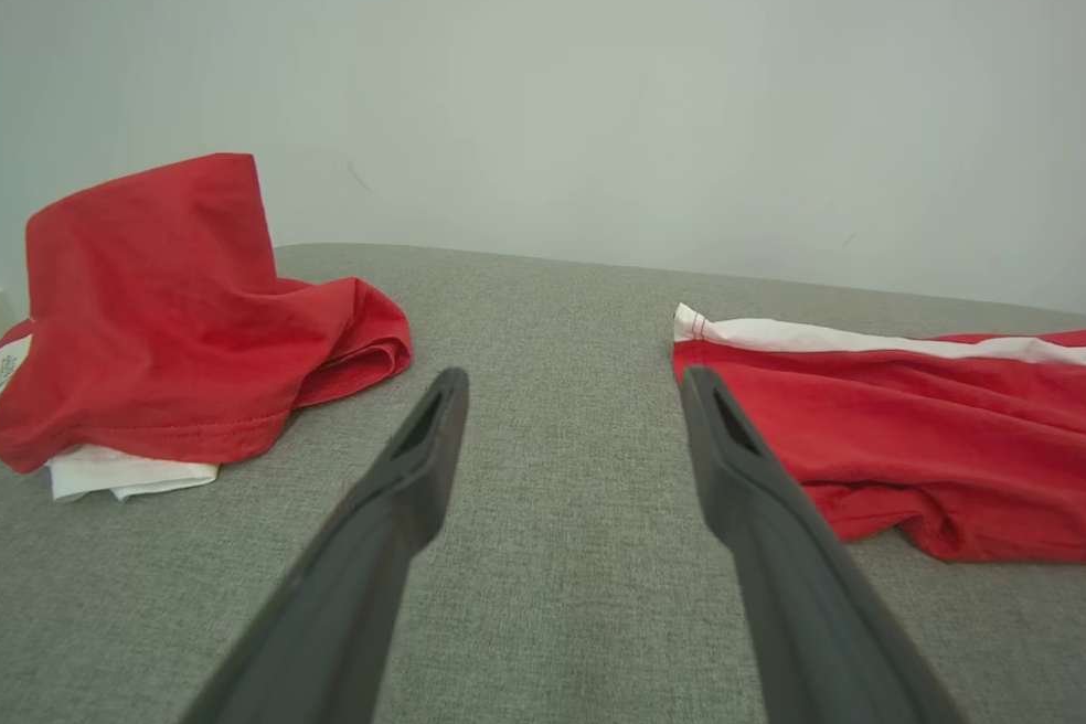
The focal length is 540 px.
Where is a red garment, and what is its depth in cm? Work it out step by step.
Position in the image: (188, 344)
Opposite edges: (189, 160), (203, 461)
Apparent size = √((203 − 189)² + (461 − 160)²) = 301 px
Real size ≈ 12.6 cm
Distance from the camera = focal length × real size ÷ apparent size = 540 × 12.6 ÷ 301 = 22.6 cm
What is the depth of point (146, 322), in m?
0.22
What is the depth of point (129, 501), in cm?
20.5
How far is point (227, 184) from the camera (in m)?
0.23
